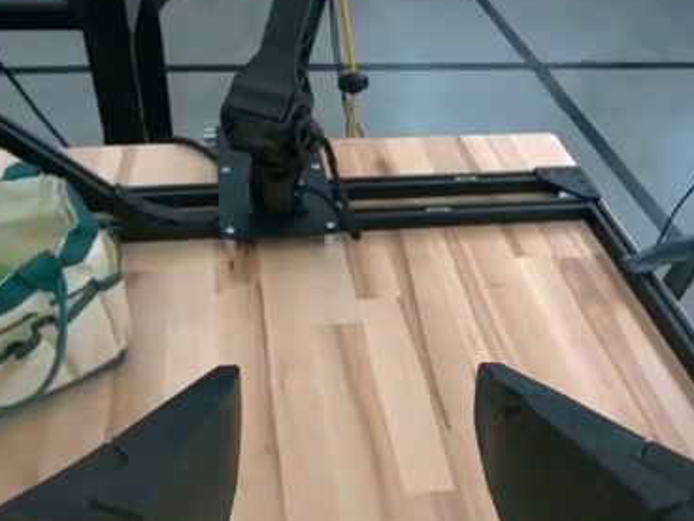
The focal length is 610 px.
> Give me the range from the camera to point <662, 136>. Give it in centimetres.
266.0
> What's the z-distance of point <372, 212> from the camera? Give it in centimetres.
69.4
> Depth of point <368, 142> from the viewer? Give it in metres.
0.814
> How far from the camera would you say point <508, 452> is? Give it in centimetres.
9.3
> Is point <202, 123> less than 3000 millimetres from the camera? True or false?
True.
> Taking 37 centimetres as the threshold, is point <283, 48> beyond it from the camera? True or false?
True.
